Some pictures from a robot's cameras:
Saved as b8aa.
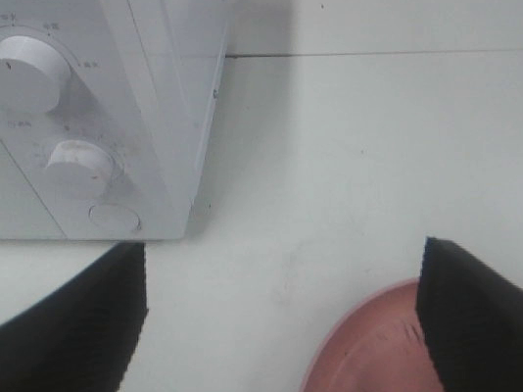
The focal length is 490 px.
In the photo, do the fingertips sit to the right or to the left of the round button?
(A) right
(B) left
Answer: A
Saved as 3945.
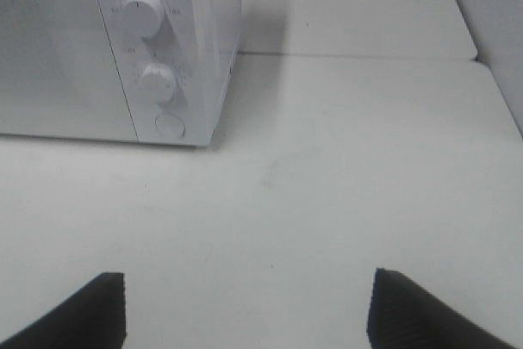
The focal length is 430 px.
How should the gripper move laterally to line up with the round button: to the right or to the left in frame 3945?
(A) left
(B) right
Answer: A
